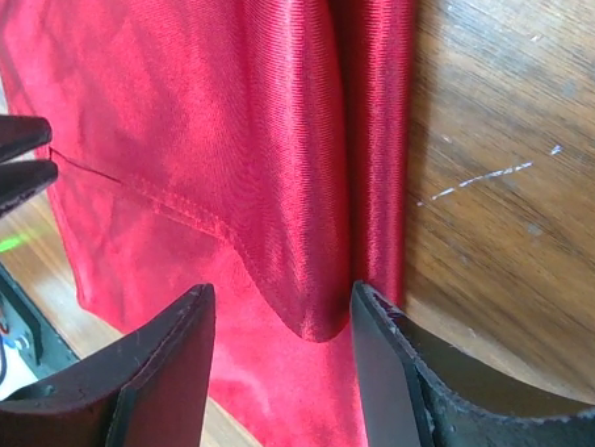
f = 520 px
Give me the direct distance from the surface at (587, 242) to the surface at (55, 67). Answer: From the surface at (587, 242) to the surface at (55, 67) it is 22.7 centimeters.
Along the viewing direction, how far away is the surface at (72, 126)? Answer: The depth of the surface at (72, 126) is 24.8 centimeters.
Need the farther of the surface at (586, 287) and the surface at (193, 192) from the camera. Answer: Of the surface at (586, 287) and the surface at (193, 192), the camera is farther from the surface at (193, 192).
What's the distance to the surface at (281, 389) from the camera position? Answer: Seen from the camera, the surface at (281, 389) lies at a depth of 22.1 centimeters.
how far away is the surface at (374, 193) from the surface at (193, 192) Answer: From the surface at (193, 192) to the surface at (374, 193) it is 8.5 centimeters.
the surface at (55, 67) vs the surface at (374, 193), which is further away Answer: Depth comparison of the surface at (55, 67) and the surface at (374, 193): the farther is the surface at (55, 67).
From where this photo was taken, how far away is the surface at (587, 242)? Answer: In camera coordinates, the surface at (587, 242) has a depth of 11.4 centimeters.
